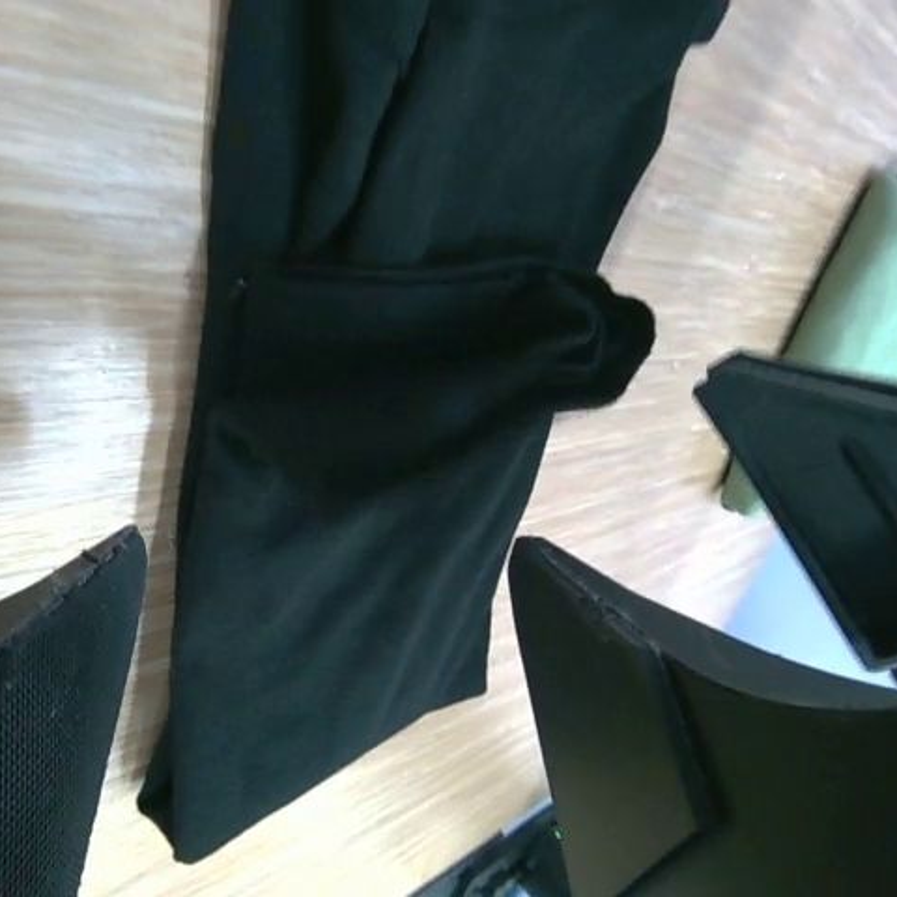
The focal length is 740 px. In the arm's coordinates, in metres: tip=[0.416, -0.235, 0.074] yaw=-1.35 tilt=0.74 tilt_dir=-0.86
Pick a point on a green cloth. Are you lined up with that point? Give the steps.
Green cloth: pixel (873, 318)
Going straight down, the gripper lands at: (206, 443)
Gap right in the picture ~ 0.406 m
Gap up in the picture ~ -0.056 m (measured in the arm's xy plane; from this camera angle, the point appears above the landing spot)
Picture right, in the arm's axes = (cos(yaw), sin(yaw)) = (cos(-1.35), sin(-1.35)) = (0.219, -0.976)
Picture up, in the arm's axes = (-sin(yaw), cos(yaw)) = (0.976, 0.219)
Move = gap right * picture right + gap up * picture up = 0.406 * (0.219, -0.976) + (-0.056) * (0.976, 0.219) = (0.034, -0.409) m
Target = tip + move = (0.416, -0.235) + (0.034, -0.409) = (0.450, -0.644) m
Length of the move = sqrt(0.034**2 + (-0.409)**2) = 0.410 m
Lined up (within 0.02 m)? 0.410 >= 0.02, so no
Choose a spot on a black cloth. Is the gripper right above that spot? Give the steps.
Black cloth: pixel (428, 163)
Going straight down, the gripper lands at: (206, 443)
Gap right in the picture ~ 0.065 m
Gap up in the picture ~ 0.060 m
Picture right, in the arm's axes = (cos(yaw), sin(yaw)) = (cos(-1.35), sin(-1.35)) = (0.219, -0.976)
Picture up, in the arm's axes = (-sin(yaw), cos(yaw)) = (0.976, 0.219)
Move = gap right * picture right + gap up * picture up = 0.065 * (0.219, -0.976) + 0.060 * (0.976, 0.219) = (0.073, -0.050) m
Target = tip + move = (0.416, -0.235) + (0.073, -0.050) = (0.489, -0.285) m
Length of the move = sqrt(0.073**2 + (-0.050)**2) = 0.088 m
Lined up (within 0.02 m)? 0.088 >= 0.02, so no
